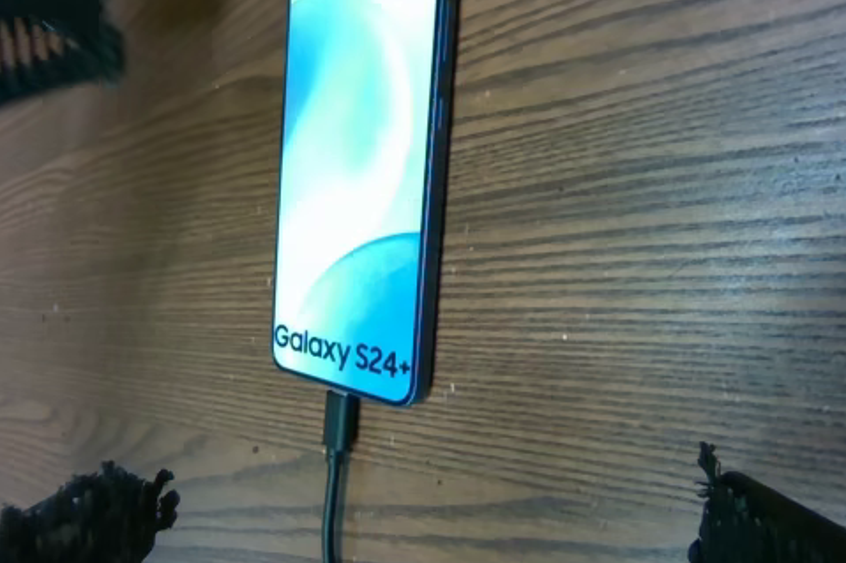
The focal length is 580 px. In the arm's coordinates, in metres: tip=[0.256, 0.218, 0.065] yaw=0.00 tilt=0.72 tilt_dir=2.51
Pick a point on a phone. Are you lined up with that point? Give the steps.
Phone: at (373, 22)
Going straight down, the gripper lands at: (599, 409)
Offset right in the image ≈ -0.076 m
Offset up in the image ≈ 0.122 m
Image right, in the arm's axes = (cos(yaw), sin(yaw)) = (cos(0.00), sin(0.00)) = (1.000, 0.000)
Image up, in the arm's axes = (-sin(yaw), cos(yaw)) = (0.000, 1.000)
Move = offset right × image right + offset up × image up = -0.076 × (1.000, 0.000) + 0.122 × (0.000, 1.000) = (-0.076, 0.122) m
New position = tip + move = (0.256, 0.218) + (-0.076, 0.122) = (0.180, 0.340) m
Length of the move = √((-0.076)² + 0.122²) = 0.144 m
Lined up (within 0.02 m)? 0.144 ≥ 0.02, so no
